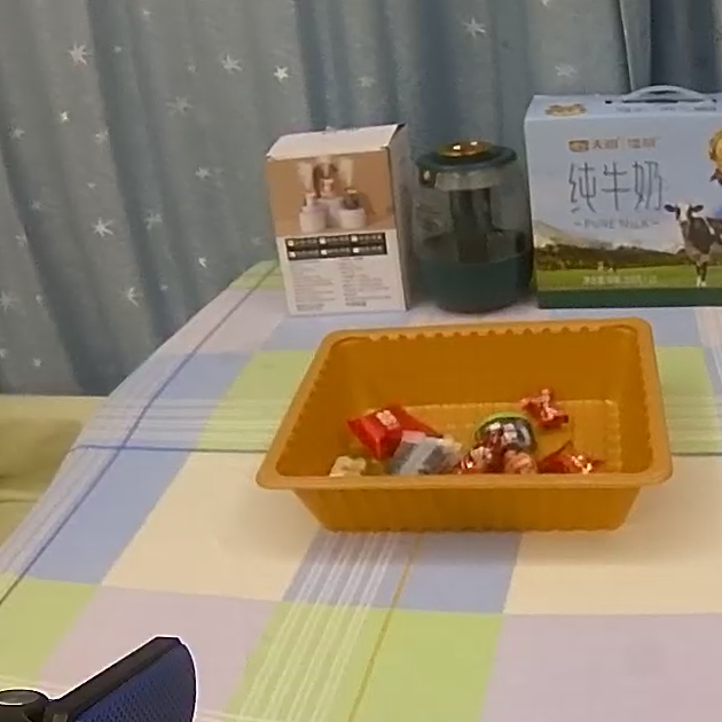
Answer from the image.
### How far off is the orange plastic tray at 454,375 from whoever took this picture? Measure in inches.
Somewhere near 28.6 in.

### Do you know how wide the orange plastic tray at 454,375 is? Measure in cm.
Best guess: 27.4 cm.

